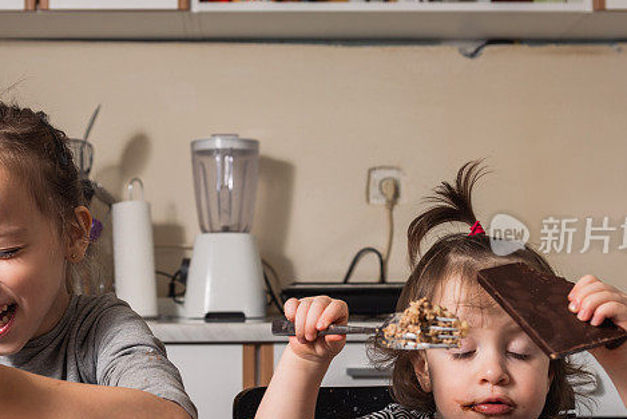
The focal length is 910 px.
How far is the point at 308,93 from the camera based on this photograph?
2550 millimetres

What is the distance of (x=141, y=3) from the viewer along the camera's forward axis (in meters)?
2.17

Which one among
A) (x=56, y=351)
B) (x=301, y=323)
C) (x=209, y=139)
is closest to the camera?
(x=301, y=323)

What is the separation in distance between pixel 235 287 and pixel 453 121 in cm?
84

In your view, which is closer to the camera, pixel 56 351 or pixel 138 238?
pixel 56 351

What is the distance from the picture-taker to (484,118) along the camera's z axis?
2.59 m

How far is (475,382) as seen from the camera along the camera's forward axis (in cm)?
101

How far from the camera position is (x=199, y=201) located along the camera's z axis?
7.95 feet

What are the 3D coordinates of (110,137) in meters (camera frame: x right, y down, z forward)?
(-0.57, -0.20, 2.50)

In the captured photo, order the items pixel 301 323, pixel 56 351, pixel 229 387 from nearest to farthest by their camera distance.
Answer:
1. pixel 301 323
2. pixel 56 351
3. pixel 229 387

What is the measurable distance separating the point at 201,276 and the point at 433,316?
132 centimetres

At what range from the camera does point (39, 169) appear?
1043 millimetres

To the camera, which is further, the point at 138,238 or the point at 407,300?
the point at 138,238

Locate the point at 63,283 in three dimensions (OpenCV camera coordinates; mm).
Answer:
(-317, 93, 1128)

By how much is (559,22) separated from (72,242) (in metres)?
1.68

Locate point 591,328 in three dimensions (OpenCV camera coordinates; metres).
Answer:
(0.24, 0.10, 0.79)

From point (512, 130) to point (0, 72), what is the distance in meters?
1.44

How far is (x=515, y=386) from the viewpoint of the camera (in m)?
1.02

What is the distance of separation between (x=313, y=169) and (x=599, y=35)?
87 cm

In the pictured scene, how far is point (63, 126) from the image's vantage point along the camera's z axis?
249cm

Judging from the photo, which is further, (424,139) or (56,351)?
(424,139)

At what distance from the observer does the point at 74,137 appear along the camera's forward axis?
2.47 metres

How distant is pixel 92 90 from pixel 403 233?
95 cm
